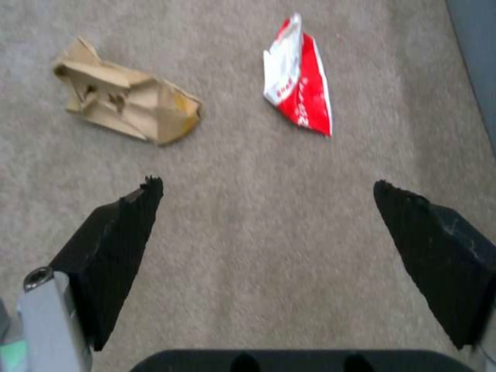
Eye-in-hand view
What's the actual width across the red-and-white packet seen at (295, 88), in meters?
Approx. 0.095 meters
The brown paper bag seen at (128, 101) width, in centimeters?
Approx. 7.9 centimeters
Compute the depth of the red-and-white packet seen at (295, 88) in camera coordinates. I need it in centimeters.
Approx. 35.0 centimeters
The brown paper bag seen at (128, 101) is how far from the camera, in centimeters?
Approx. 31.4 centimeters
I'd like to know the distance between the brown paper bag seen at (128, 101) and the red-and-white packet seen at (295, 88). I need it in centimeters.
Approx. 22.0 centimeters
